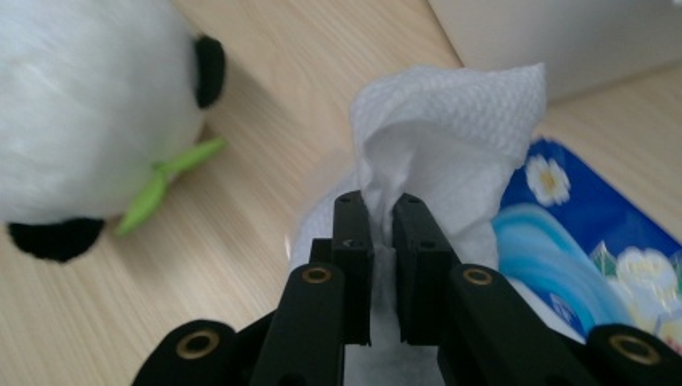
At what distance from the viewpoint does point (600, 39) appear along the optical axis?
18.4 cm

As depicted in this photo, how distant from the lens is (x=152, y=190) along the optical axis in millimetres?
157

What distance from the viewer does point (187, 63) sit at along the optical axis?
0.165 m

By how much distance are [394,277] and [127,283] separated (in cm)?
18.4

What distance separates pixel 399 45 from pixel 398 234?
0.198 meters

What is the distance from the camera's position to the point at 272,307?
198 mm

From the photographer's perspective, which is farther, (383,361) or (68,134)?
(68,134)

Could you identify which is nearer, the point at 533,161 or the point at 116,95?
the point at 116,95

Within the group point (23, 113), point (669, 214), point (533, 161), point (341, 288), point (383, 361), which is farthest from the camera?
point (669, 214)

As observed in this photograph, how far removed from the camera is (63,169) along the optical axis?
0.439 ft

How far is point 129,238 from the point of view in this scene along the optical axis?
0.213 m

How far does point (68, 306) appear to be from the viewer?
0.661ft

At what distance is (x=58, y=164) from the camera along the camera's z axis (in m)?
0.133

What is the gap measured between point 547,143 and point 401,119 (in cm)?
10.6

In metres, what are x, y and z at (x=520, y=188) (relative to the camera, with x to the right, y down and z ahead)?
(0.081, -0.002, 0.157)

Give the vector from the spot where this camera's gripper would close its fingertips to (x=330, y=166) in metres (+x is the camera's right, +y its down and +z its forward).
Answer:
(-0.015, -0.023, 0.110)

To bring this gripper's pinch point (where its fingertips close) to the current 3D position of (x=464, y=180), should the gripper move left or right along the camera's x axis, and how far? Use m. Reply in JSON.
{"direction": "right", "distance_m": 0.033}

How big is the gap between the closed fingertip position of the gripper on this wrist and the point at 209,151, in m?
0.093

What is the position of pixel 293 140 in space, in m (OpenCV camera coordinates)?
(-0.031, -0.034, 0.229)

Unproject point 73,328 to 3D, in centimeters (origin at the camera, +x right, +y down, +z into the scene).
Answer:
(-15.2, 7.7, 19.8)

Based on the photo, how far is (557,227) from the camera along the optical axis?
14.9 cm

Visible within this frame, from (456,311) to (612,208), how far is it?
0.420 ft

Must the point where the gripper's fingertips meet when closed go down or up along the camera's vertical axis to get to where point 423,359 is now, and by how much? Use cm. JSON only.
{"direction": "down", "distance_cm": 3.3}

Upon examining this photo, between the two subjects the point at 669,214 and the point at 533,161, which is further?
the point at 669,214

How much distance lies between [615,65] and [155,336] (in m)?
0.315

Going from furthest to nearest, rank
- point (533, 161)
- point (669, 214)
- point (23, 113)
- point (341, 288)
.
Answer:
point (669, 214) > point (533, 161) > point (23, 113) > point (341, 288)

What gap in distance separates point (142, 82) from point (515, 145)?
147 mm
